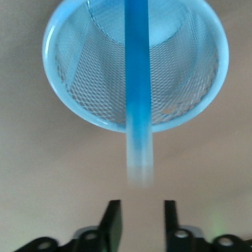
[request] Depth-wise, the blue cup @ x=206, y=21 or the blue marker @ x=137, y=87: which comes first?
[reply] blue cup
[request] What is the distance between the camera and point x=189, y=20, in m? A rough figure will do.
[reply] 0.19
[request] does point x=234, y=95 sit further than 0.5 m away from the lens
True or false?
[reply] false
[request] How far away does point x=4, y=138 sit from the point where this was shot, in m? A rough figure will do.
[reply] 0.32
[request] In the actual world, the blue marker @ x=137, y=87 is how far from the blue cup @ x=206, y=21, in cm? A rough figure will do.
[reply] 5
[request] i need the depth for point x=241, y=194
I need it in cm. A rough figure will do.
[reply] 39
